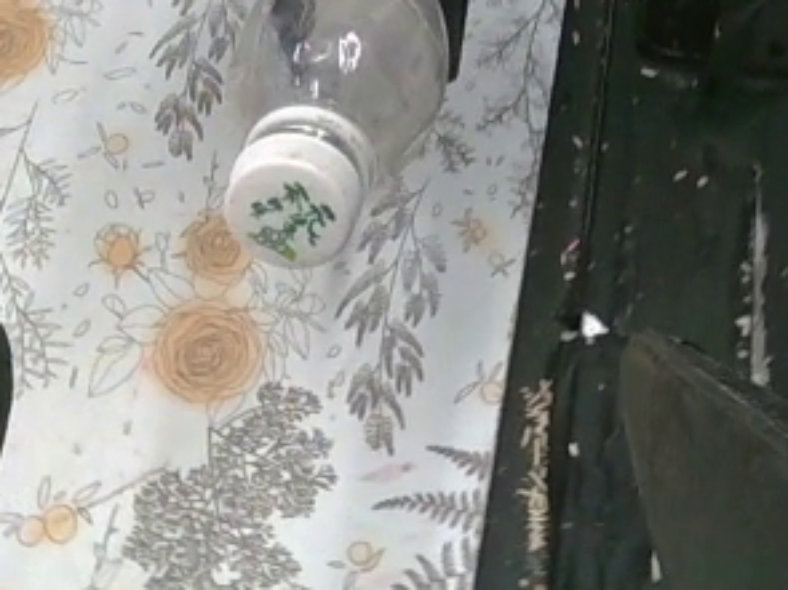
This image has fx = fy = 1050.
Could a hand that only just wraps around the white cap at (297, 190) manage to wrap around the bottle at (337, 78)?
No

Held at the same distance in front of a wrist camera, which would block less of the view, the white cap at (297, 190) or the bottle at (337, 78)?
The white cap

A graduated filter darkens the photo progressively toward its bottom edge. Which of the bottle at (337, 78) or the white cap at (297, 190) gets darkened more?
The white cap

